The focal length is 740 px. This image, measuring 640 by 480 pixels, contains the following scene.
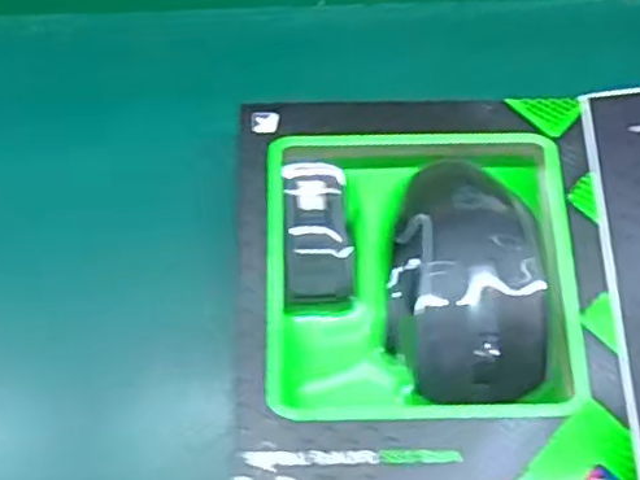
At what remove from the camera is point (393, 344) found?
0.337 m

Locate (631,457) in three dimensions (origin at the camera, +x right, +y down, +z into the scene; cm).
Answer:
(12.1, 8.5, 28.7)

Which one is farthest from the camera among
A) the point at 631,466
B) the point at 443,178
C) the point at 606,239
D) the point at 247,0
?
the point at 247,0

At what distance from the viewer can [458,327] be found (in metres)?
0.313

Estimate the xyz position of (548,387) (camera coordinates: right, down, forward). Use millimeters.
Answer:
(97, 63, 314)

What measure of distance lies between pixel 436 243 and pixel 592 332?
0.244ft

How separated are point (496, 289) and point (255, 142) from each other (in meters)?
0.124

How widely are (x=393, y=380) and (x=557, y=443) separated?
7.5cm

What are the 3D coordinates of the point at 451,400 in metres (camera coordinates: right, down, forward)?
(0.057, 0.070, 0.321)

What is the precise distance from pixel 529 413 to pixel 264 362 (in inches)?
4.27

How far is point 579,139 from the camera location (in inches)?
13.06

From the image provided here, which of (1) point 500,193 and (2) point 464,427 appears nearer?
(2) point 464,427

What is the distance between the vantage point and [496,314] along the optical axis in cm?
31.7

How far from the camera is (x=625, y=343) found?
300 mm

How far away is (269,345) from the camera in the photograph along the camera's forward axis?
11.86 inches

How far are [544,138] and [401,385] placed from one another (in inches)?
5.00

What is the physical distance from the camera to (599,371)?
0.983 feet

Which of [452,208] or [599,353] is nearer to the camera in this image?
[599,353]

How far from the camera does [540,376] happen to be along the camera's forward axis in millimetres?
318

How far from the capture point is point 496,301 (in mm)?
316

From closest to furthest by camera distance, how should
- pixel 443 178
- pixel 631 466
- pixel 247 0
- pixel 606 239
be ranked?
pixel 631 466 < pixel 606 239 < pixel 443 178 < pixel 247 0

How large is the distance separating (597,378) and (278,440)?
13.1 centimetres

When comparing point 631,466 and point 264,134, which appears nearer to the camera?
point 631,466
